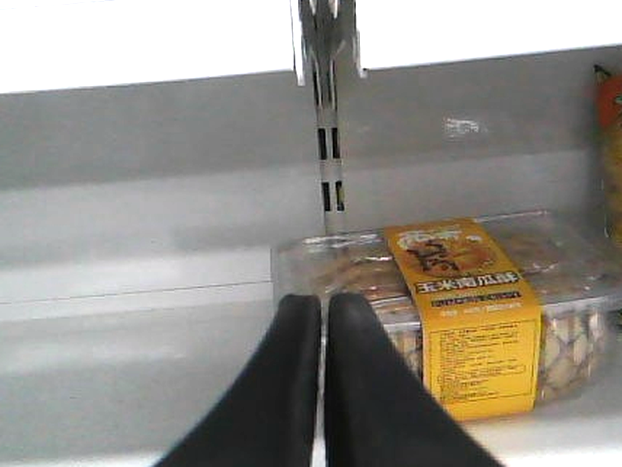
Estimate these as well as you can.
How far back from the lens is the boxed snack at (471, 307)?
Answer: approx. 43.4 cm
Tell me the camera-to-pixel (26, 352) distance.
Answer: approx. 62.7 cm
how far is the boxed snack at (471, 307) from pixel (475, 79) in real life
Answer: approx. 23.5 cm
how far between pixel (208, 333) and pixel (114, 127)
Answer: approx. 19.3 cm
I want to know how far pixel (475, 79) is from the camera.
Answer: approx. 58.8 cm
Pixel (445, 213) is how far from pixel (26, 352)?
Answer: approx. 37.6 cm
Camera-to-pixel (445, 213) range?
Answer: approx. 62.7 cm
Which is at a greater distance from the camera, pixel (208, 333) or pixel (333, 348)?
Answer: pixel (208, 333)
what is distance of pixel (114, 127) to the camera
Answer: approx. 60.6 cm
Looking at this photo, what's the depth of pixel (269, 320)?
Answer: approx. 63.0 cm
